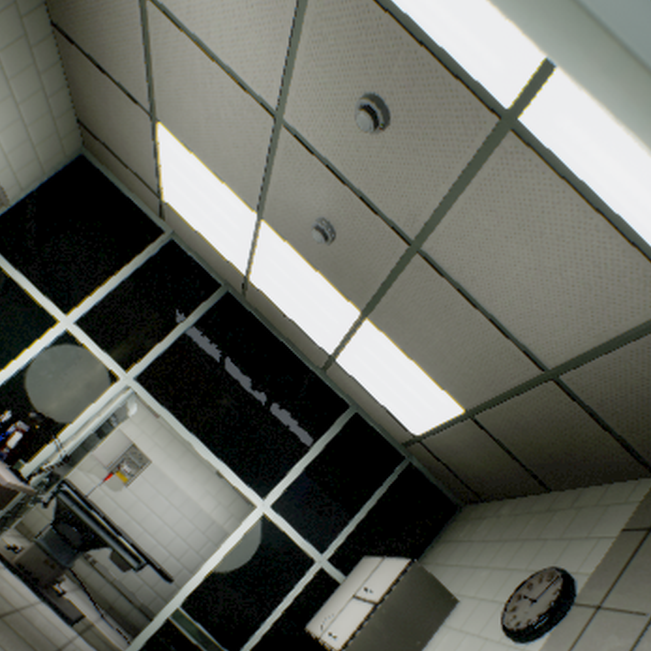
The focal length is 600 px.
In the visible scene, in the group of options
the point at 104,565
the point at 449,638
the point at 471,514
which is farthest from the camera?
the point at 104,565

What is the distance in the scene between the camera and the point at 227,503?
27.3 feet

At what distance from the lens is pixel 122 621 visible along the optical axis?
7456 mm

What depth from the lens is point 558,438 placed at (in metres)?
3.59

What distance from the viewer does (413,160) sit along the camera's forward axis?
9.61ft

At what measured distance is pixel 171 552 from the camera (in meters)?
7.93

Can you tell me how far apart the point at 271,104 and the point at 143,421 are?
617 cm

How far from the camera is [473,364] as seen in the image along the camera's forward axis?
3706 millimetres

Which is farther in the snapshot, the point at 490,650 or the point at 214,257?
the point at 214,257

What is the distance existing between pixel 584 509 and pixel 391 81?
260 cm

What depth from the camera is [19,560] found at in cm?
585

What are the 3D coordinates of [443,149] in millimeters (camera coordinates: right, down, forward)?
(507, -728, 2761)

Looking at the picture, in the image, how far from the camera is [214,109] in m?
3.83

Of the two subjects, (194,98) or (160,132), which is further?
(160,132)

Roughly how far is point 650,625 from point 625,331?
124 centimetres

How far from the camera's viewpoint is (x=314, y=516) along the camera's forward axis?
5039mm

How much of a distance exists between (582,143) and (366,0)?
100 centimetres

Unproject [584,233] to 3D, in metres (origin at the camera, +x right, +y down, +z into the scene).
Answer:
(1.04, -0.34, 2.52)

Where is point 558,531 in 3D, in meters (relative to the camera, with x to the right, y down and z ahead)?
(1.43, 1.28, 3.54)

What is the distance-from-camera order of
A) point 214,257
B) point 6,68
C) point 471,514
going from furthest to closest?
point 214,257, point 471,514, point 6,68

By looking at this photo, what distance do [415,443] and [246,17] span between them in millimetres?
3419

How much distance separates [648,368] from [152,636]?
158 inches

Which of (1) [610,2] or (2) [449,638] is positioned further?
(2) [449,638]
